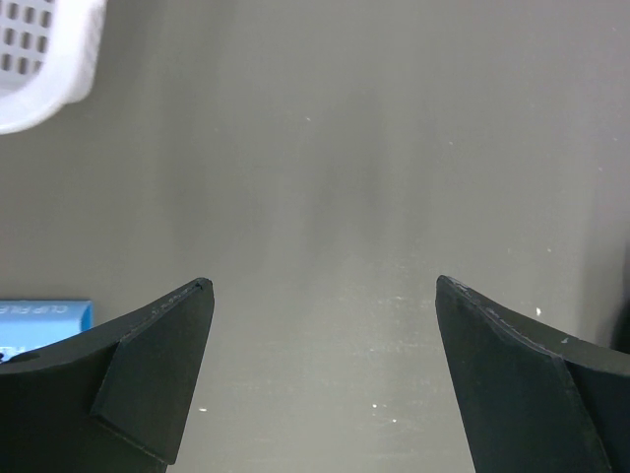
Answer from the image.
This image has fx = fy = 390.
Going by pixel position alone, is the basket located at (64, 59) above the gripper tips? yes
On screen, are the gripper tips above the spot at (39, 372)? yes
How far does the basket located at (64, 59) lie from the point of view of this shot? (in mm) 159 mm
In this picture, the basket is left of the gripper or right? left
